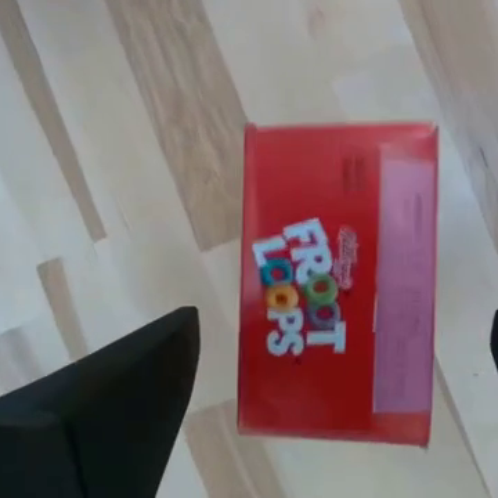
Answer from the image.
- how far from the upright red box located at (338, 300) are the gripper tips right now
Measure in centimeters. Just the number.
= 1.3
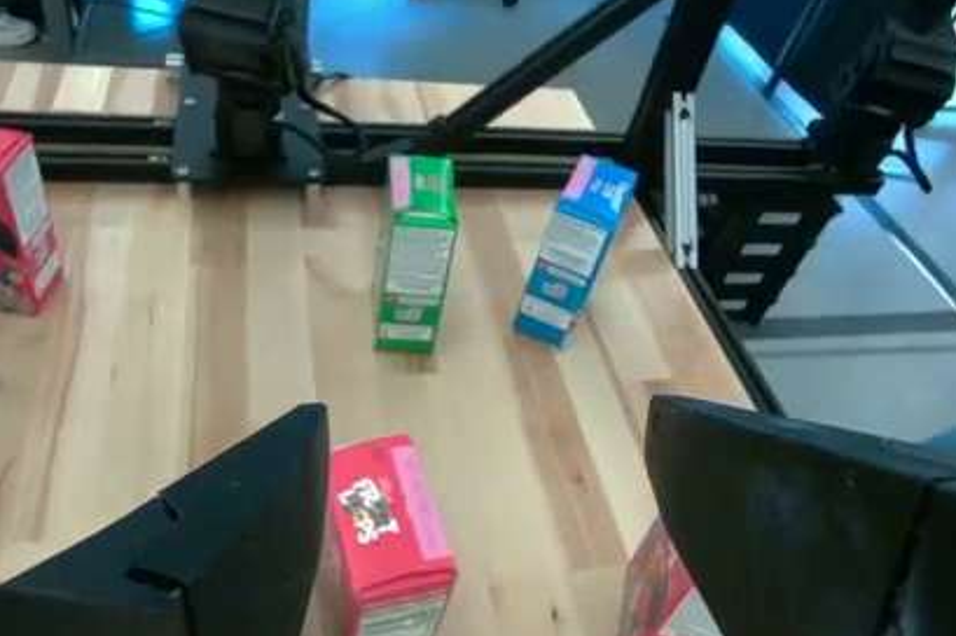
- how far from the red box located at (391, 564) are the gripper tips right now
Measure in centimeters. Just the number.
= 21.3
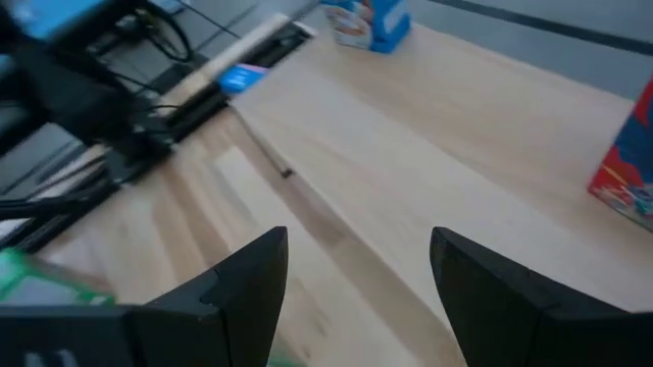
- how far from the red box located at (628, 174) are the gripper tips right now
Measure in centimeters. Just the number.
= 14.8
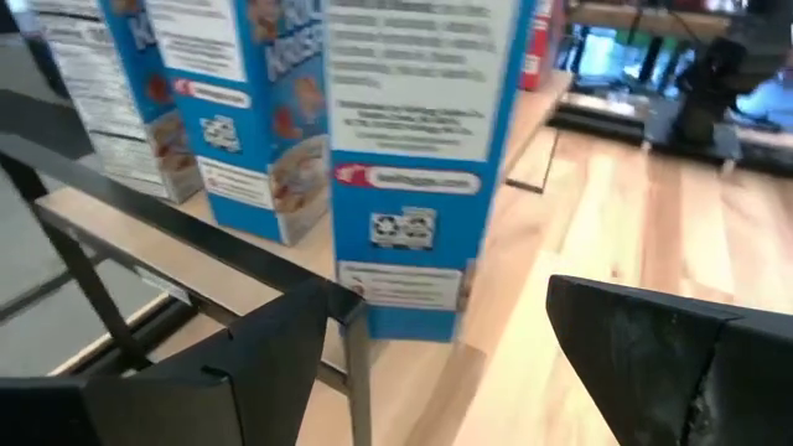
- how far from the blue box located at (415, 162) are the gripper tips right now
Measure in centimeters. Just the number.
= 3.7
